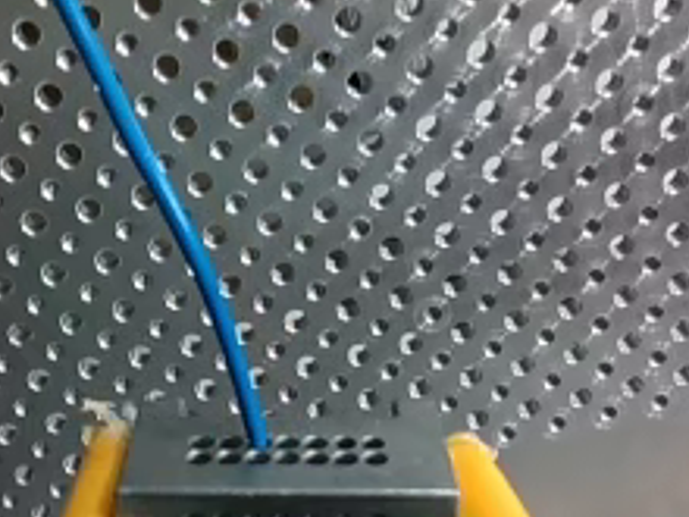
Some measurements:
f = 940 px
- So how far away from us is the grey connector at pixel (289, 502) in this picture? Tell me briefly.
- In camera coordinates, the grey connector at pixel (289, 502) has a depth of 10.9 cm.
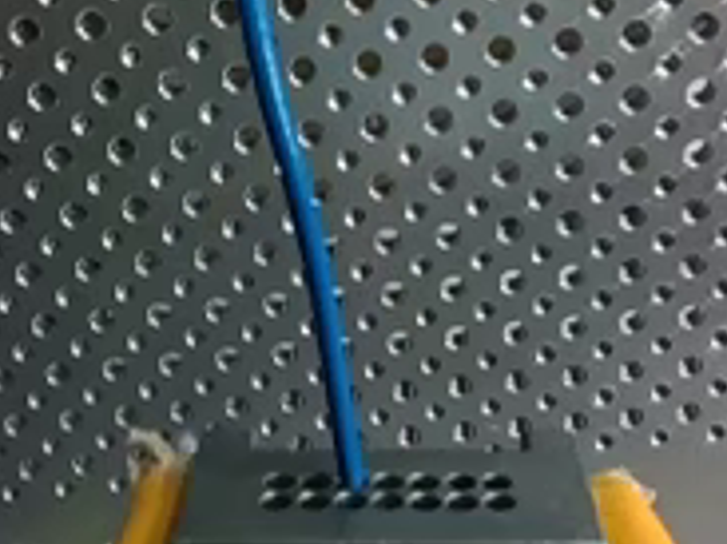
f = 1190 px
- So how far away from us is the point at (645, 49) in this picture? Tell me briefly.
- In camera coordinates, the point at (645, 49) has a depth of 36.2 cm.
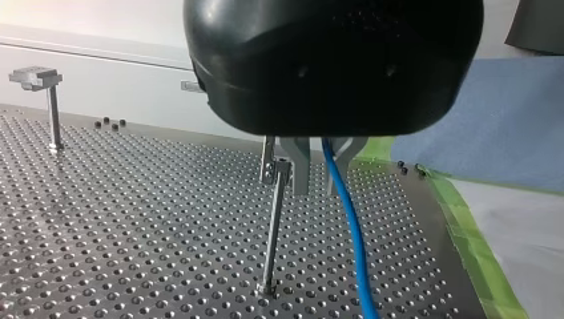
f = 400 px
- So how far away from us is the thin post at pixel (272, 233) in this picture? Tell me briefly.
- In camera coordinates, the thin post at pixel (272, 233) has a depth of 33.6 cm.
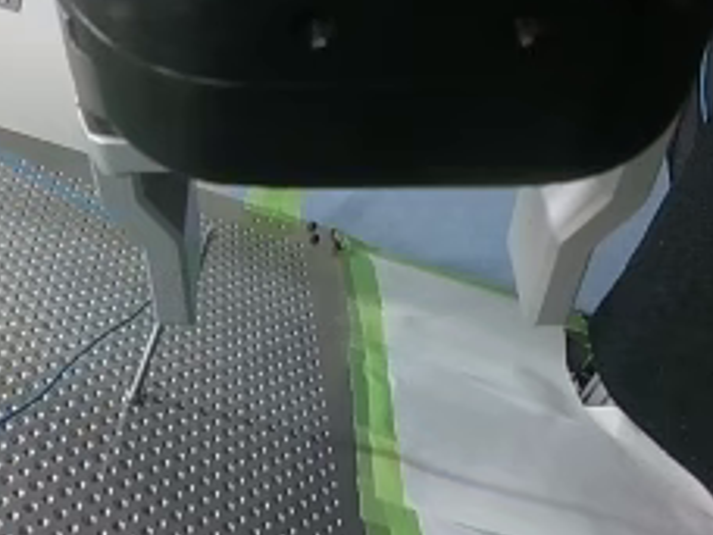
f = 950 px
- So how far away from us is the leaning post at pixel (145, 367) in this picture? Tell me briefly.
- In camera coordinates, the leaning post at pixel (145, 367) has a depth of 74.5 cm.
